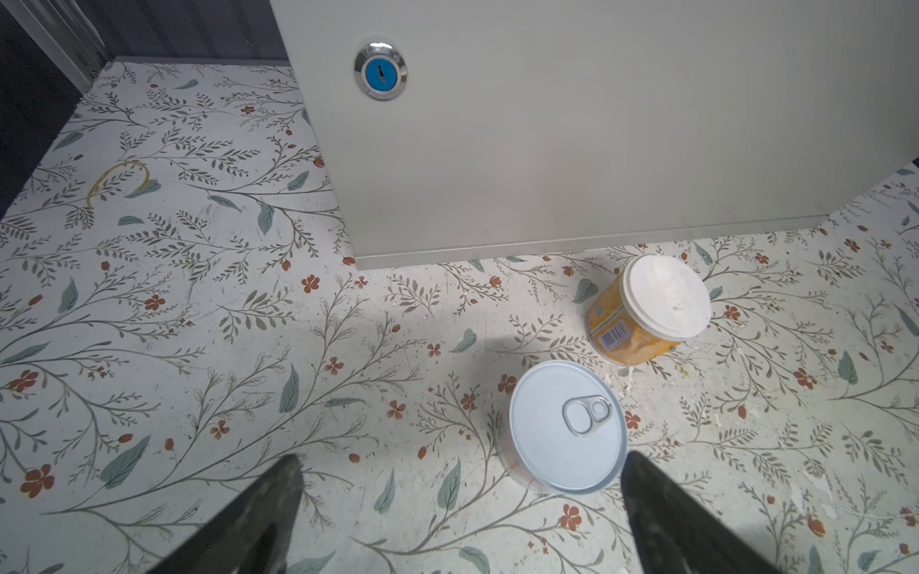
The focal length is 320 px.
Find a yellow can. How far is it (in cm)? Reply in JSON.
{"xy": [652, 309], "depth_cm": 23.0}
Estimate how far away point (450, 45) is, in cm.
16.1
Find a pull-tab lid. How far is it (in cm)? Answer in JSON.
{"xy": [566, 421], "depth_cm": 20.4}
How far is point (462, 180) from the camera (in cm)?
23.6
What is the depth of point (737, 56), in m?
0.189
